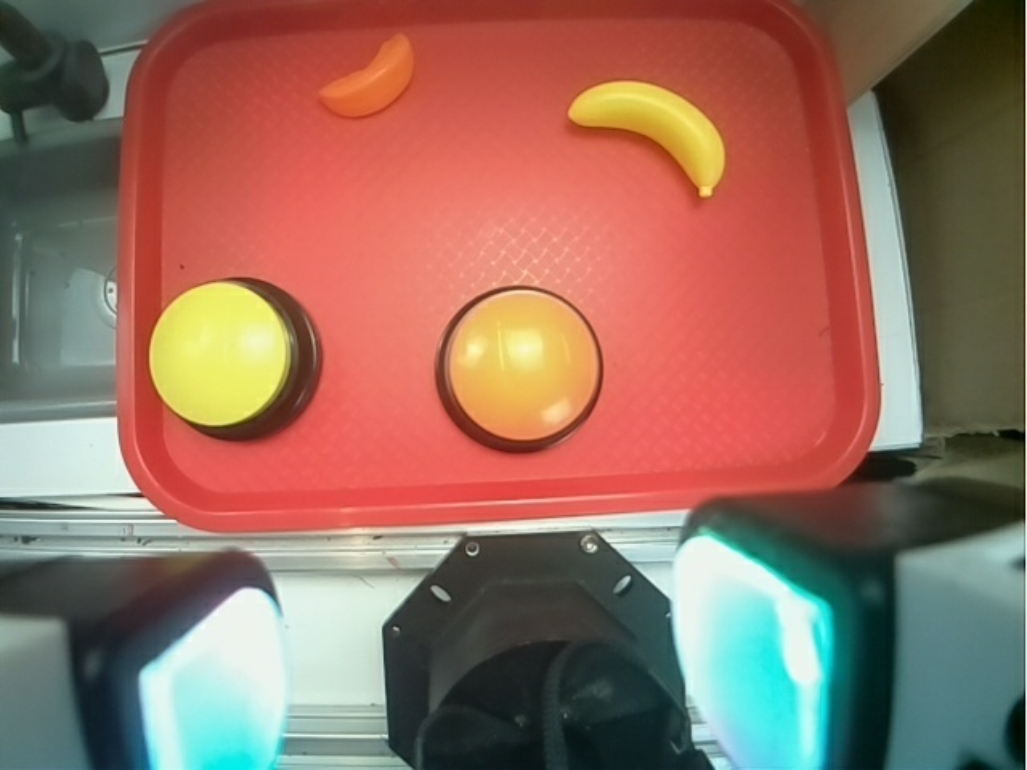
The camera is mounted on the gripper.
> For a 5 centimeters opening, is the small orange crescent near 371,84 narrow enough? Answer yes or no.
Yes
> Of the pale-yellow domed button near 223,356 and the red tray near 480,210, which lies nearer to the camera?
Pretty sure it's the pale-yellow domed button.
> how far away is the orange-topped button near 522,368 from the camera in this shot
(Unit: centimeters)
27.9 centimeters.
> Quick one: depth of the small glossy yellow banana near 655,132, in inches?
Depth: 12.0 inches.
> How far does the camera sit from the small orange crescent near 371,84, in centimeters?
Close to 30.3 centimeters.
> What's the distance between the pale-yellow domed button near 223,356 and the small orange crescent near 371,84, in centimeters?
It's about 18.0 centimeters.
